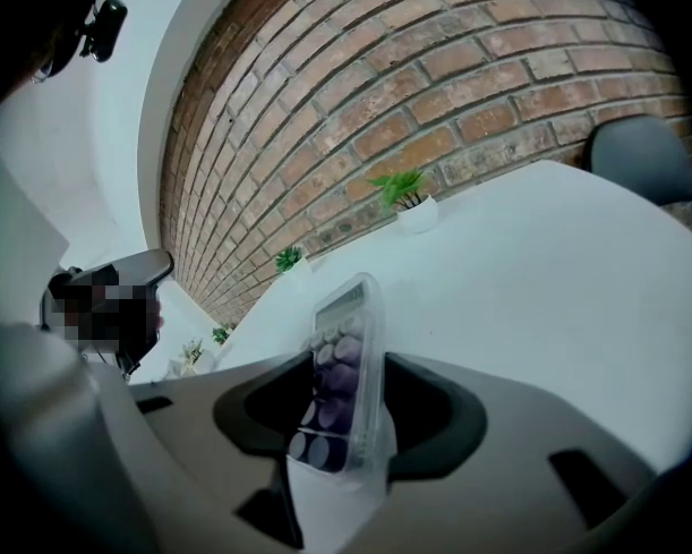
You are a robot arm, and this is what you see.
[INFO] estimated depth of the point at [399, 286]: 180 mm
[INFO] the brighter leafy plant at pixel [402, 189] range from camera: 197 mm
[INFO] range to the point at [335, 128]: 250 mm
